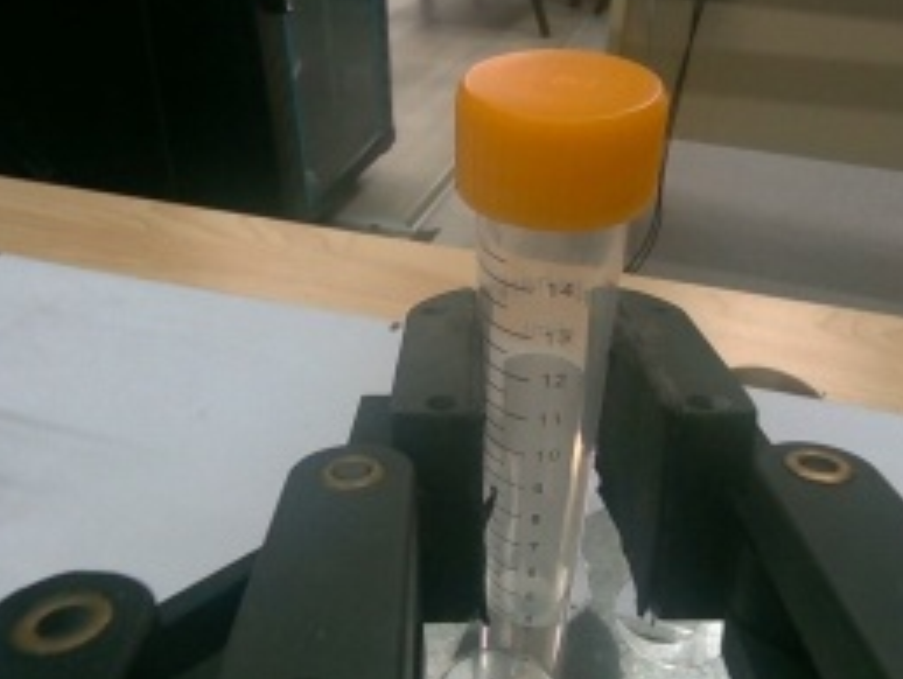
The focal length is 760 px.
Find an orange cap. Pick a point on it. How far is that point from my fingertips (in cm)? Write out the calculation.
Where the fingertips would meet: at (546, 408), depth ≈ 11.2 cm
Orange cap: at (561, 110), depth ≈ 6.3 cm
Ahead = object depth - fingertip depth = 6.3 - 11.2 = -4.9 cm
Right of the fingertips ≈ -0.3 cm
Down from the fingertips ≈ -2.7 cm
Total distance = √(ahead² + right² + down²) = √((-4.9)² + (-0.3)² + (-2.7)²) = 5.6 cm
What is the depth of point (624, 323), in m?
0.09
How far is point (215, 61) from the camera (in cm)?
128.9
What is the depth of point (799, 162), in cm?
216.5
